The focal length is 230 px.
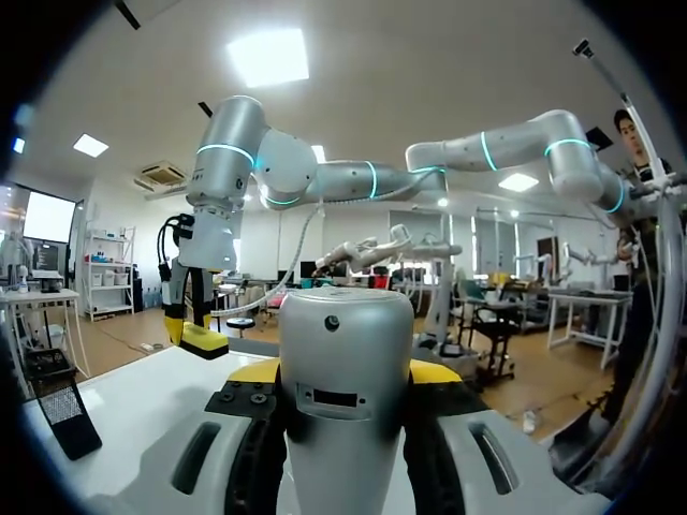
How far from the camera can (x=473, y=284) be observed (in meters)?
2.04

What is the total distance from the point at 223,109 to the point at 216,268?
0.25 metres

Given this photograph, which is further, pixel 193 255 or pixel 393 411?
pixel 193 255

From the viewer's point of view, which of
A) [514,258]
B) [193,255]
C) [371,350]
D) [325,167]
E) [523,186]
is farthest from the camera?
[514,258]

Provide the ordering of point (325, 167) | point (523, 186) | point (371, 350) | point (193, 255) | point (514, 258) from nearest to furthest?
1. point (371, 350)
2. point (193, 255)
3. point (325, 167)
4. point (523, 186)
5. point (514, 258)

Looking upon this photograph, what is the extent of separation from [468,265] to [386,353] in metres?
5.07

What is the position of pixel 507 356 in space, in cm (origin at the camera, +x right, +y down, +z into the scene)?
(183.5, 106.0, 200.6)

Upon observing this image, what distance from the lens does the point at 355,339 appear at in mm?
71

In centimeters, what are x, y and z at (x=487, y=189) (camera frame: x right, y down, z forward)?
(265.5, -145.1, 357.8)

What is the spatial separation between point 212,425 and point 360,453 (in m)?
0.06

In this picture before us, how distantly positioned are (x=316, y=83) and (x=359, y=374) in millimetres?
2298

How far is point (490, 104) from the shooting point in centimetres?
153.7

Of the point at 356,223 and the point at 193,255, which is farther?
the point at 356,223

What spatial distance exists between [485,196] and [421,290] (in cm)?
238.8

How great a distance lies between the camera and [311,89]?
165.8cm

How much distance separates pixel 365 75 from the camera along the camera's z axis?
4.850 ft

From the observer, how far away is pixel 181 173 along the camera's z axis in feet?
9.64

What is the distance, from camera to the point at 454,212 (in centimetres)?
450.7

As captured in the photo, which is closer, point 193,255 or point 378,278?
point 193,255

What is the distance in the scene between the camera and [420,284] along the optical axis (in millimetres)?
4338

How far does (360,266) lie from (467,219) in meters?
4.02

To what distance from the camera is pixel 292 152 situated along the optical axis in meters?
0.32

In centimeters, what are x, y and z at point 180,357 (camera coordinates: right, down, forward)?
(-37.4, 20.7, 37.3)
